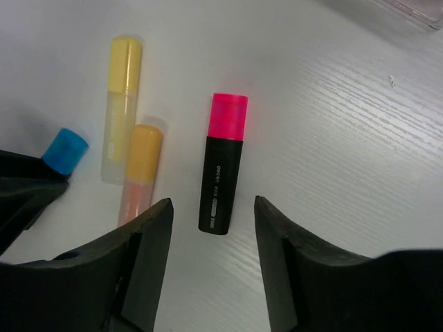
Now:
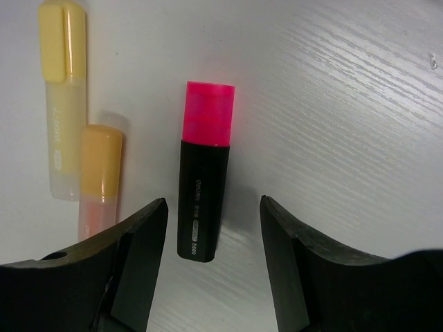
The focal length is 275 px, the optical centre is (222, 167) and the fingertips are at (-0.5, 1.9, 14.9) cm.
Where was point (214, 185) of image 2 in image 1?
[230, 170]
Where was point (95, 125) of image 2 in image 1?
[141, 125]
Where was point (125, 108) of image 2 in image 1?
[165, 114]
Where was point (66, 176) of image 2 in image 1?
[115, 163]
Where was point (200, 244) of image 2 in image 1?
[217, 219]
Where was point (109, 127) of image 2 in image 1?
[152, 127]
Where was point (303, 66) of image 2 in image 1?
[298, 84]
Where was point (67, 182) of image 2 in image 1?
[115, 168]
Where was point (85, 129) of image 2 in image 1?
[133, 127]
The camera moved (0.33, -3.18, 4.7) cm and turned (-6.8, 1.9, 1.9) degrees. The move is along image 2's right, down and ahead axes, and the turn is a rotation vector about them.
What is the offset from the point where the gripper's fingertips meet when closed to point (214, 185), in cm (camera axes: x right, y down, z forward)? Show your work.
Match in image 1: (230, 170)
Lens distortion: small
Without the rotation = (230, 170) rotated by (6.8, -1.9, -1.9) degrees = (220, 137)
Shift in y = 137 - 185 = -48 px
Pixels from centre = 137 - 167 = -30 px
Depth = (focal length × move down - pixels from centre × move ahead) / shift = (275 × (-3.18) - (-30) × 4.7) / (-48) = (-874.5 - (-141)) / (-48) = -733.5 / (-48) = 15.3 cm
Right of the camera = (x - centre x) × depth / focal length = (214 - 222) × 15.3 / 275 = -0.4 cm
Down from the camera = (y - centre y) × depth / focal length = (185 - 167) × 15.3 / 275 = 1.0 cm
Offset = (right, down, depth) - fingertips = (-0.4, 1.0, 15.3) - (-0.5, 1.9, 14.9) = (0.1, -0.9, 0.4) cm
Would closing now pinch that exact spot? maybe
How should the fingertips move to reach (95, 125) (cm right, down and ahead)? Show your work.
Match in image 1: (141, 125)
Lens distortion: small
Without the rotation = (141, 125) rotated by (6.8, -1.9, -1.9) degrees = (127, 93)
Shift in x = 127 - 95 = 32 px
Pixels from centre = 127 - 222 = -95 px
Depth = (focal length × move right - pixels from centre × move ahead) / shift = (275 × 0.33 - (-95) × 4.7) / 32 = (90.75 - (-446.5)) / 32 = 537.25 / 32 = 16.8 cm
Right of the camera = (x - centre x) × depth / focal length = (95 - 222) × 16.8 / 275 = -7.8 cm
Down from the camera = (y - centre y) × depth / focal length = (125 - 167) × 16.8 / 275 = -2.6 cm
Offset = (right, down, depth) - fingertips = (-7.8, -2.6, 16.8) - (-0.5, 1.9, 14.9) = (-7.3, -4.5, 1.9) cm
Would closing now pinch that exact spot? no
